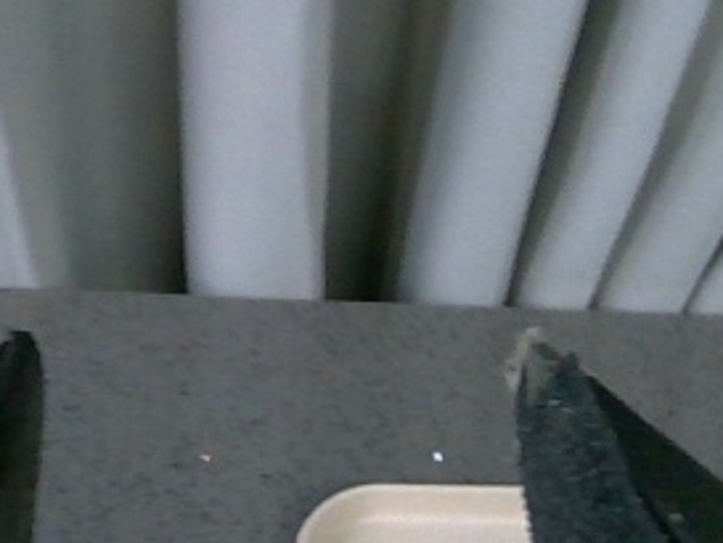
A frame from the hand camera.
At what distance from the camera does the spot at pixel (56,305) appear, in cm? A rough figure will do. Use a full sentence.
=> The camera is separated from the spot at pixel (56,305) by 48 cm.
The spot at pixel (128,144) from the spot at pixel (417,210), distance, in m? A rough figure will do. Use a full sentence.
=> The vector from the spot at pixel (128,144) to the spot at pixel (417,210) has a length of 0.13 m.
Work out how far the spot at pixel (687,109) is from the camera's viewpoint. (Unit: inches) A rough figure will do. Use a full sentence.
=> The spot at pixel (687,109) appears at a camera distance of 17 in.
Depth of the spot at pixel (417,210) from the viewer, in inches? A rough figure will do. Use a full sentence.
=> The range from the camera to the spot at pixel (417,210) is 19 in.
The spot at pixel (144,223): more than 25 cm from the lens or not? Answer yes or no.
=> yes
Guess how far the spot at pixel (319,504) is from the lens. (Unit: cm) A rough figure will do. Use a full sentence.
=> In this image, the depth of the spot at pixel (319,504) is roughly 42 cm.
